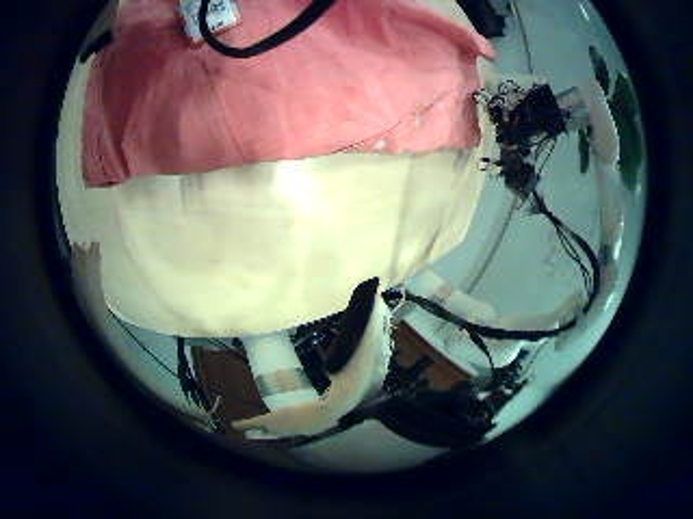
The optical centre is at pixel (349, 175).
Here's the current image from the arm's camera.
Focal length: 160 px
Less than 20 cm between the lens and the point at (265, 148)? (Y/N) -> Y
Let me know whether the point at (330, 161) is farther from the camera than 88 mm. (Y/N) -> Y
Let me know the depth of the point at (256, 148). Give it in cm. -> Depth: 10.4 cm.
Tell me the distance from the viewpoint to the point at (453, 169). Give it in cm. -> The camera is 35.2 cm from the point at (453, 169).
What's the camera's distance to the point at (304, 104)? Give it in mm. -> Maybe 115 mm.
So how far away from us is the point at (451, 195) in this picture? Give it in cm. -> It's about 38.2 cm away.
